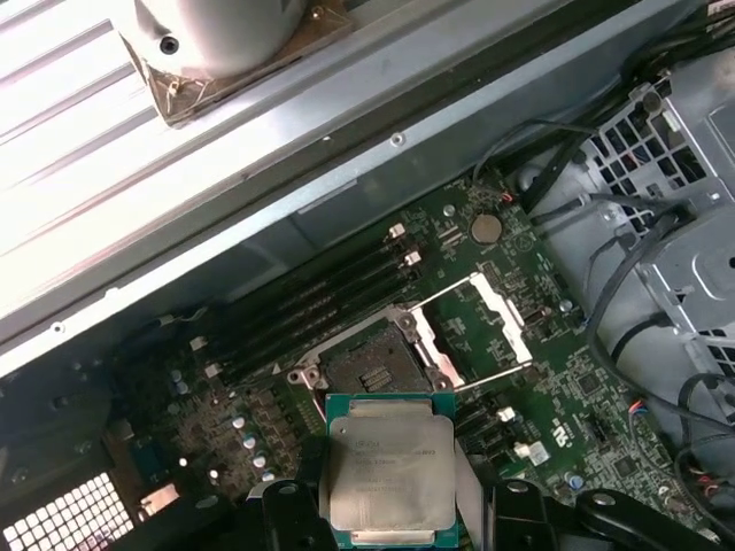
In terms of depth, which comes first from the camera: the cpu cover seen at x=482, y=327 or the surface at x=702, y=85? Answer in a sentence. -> Of the surface at x=702, y=85 and the cpu cover seen at x=482, y=327, the one nearer the lens is the surface at x=702, y=85.
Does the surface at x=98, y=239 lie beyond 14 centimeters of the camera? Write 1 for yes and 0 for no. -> 1
